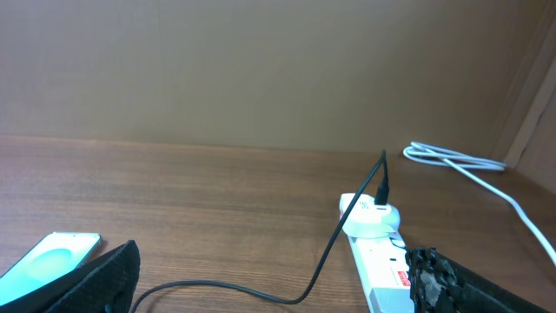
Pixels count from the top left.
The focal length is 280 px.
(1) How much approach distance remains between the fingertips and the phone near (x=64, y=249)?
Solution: Close to 17.5 centimeters.
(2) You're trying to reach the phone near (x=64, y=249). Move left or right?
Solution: Left, no doubt.
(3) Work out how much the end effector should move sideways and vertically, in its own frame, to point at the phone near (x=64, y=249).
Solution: Move the gripper 24.5 centimeters to the left and 16.1 centimeters down.
